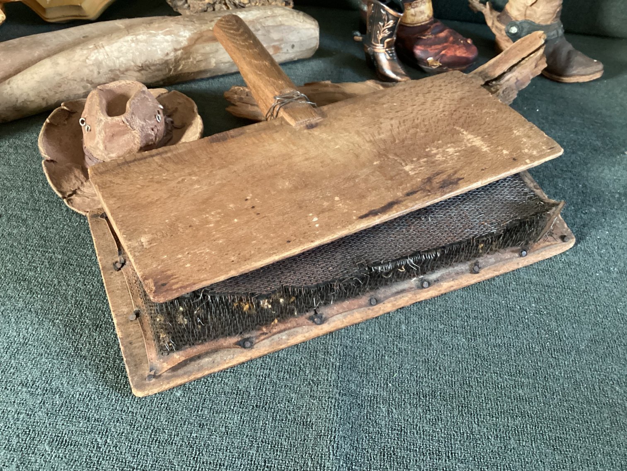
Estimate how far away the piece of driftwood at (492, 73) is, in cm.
40.2
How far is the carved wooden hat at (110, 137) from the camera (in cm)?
40.6
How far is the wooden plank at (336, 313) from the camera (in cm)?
37.6
